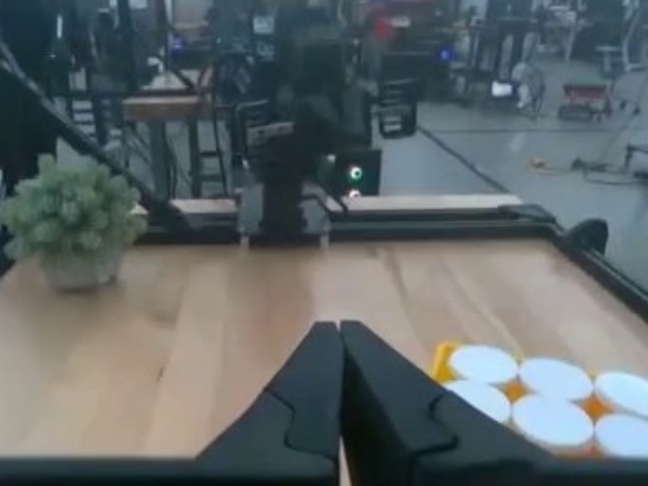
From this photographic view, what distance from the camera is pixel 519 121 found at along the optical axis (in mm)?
4919

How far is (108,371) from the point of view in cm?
46.3

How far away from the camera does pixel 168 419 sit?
1.347 ft

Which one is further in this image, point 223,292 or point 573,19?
point 573,19

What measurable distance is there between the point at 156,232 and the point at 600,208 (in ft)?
11.63

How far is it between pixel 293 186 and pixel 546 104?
463.5 cm

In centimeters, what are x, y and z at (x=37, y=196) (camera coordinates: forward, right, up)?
(52.7, -28.8, 4.7)

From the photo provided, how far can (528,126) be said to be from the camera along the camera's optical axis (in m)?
4.87

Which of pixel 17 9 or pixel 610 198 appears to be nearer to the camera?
pixel 17 9

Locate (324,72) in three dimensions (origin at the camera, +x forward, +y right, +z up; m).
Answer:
(0.544, -0.001, 0.167)

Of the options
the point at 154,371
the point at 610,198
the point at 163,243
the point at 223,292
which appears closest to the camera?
the point at 154,371

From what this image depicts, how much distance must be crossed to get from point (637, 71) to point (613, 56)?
216 millimetres

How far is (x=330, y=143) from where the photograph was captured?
51.5 cm

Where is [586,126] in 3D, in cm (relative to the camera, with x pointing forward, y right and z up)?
(475.8, 218.0, 96.6)

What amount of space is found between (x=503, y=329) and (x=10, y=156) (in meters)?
0.60

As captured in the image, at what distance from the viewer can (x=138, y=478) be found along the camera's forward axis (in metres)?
0.03

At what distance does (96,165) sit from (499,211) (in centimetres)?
56.5

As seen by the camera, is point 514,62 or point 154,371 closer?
point 154,371

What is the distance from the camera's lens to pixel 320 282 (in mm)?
639

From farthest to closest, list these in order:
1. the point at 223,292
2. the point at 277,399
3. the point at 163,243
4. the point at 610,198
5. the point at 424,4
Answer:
the point at 424,4 → the point at 610,198 → the point at 163,243 → the point at 223,292 → the point at 277,399

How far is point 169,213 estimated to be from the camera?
72.2 centimetres

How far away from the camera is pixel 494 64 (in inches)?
187.32

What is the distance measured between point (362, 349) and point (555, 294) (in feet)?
1.96
